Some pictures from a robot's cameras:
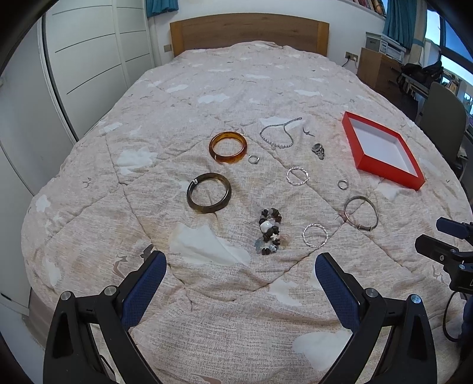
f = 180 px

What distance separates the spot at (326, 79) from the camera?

approx. 77.7 cm

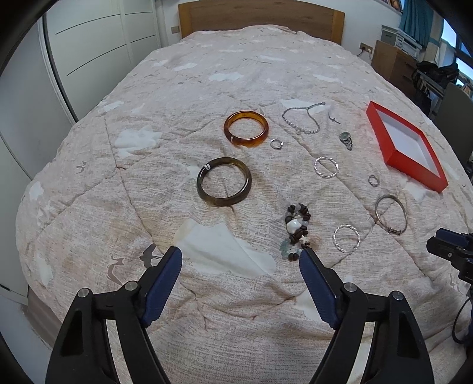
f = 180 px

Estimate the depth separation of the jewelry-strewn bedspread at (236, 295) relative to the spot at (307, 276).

approx. 6.2 cm

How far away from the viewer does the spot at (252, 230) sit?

approx. 20.6 cm

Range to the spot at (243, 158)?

approx. 26.2 cm

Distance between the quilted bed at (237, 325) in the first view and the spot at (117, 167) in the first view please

approx. 38.2 cm

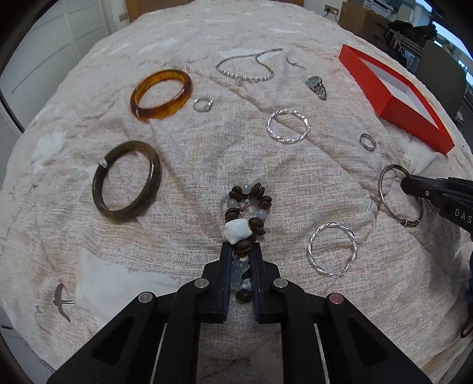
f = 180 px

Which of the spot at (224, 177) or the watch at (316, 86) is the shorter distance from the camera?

the spot at (224, 177)

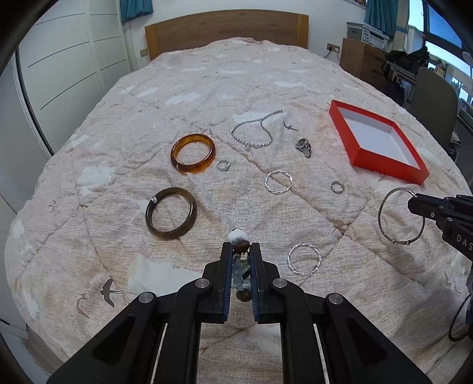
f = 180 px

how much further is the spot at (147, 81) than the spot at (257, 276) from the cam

approx. 58.3 cm

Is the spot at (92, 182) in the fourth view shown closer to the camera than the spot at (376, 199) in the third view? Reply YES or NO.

NO

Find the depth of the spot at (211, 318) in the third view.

approx. 6.4 cm

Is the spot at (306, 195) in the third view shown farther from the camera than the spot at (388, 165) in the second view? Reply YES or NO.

NO

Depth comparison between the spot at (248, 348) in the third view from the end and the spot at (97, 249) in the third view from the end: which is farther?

the spot at (97, 249) in the third view from the end

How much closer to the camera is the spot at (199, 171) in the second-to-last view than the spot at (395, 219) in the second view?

6.8 cm

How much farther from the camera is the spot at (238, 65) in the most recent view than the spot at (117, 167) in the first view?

41.0 cm

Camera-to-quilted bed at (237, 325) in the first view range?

approx. 15.2 cm

